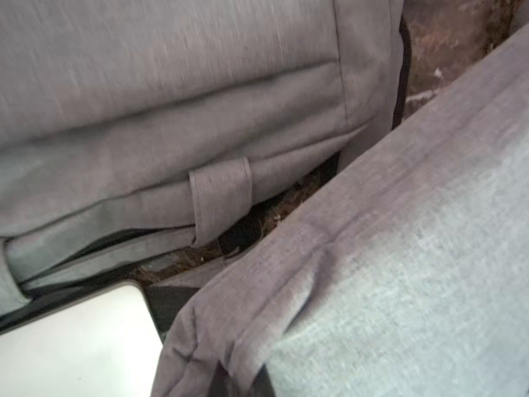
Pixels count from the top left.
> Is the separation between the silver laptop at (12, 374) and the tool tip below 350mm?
Yes.
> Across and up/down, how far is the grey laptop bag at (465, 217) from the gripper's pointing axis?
Right 7.1cm; up 4.3cm.
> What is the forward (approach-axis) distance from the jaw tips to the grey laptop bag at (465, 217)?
Roughly 1.9cm.
